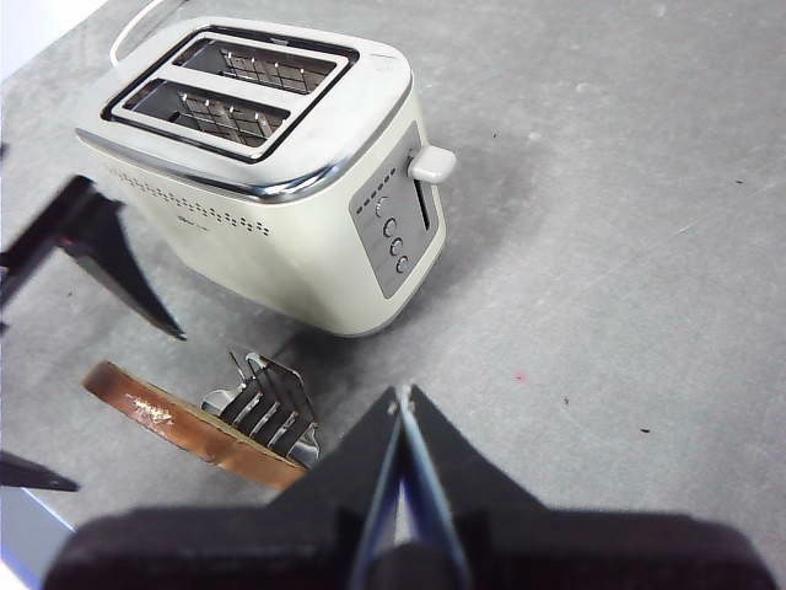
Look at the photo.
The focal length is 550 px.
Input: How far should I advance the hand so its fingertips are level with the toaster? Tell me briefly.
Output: Roughly 227 millimetres.
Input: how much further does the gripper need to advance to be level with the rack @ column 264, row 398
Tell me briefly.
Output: That'd be 271 millimetres.
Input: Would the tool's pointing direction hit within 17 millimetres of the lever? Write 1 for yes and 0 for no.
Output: 0
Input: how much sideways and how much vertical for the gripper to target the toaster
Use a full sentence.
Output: 79 millimetres to the left and 26 millimetres up should do it.
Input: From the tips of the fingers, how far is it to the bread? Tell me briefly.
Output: My estimate: 196 millimetres.
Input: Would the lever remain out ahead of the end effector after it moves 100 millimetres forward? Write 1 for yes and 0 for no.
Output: 1
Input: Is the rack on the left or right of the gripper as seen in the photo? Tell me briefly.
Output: Should be left.
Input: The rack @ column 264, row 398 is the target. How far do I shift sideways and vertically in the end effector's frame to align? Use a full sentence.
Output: The gripper should go 109 millimetres to the left and 162 millimetres down.
